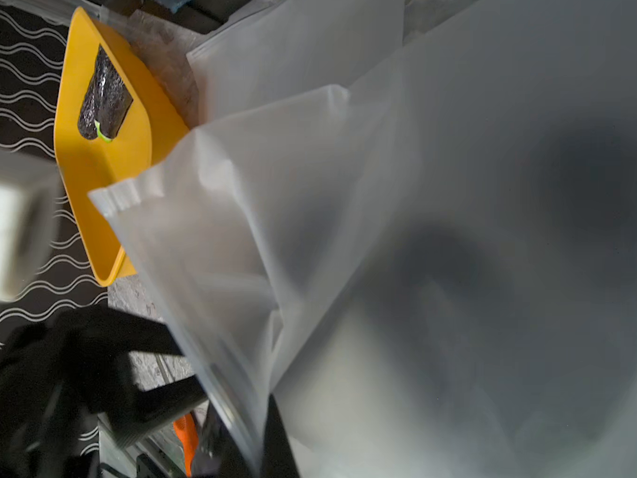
How far back from the lens is point (x=352, y=42) (inches)?
About 9.6 inches from the camera.
which one is more distant point (x=4, y=110) or point (x=426, y=3)
Farther: point (x=4, y=110)
point (x=36, y=91) vs point (x=178, y=13), which is further away
Farther: point (x=36, y=91)
Point (x=212, y=59) closer than point (x=322, y=33)? (yes/no)
no
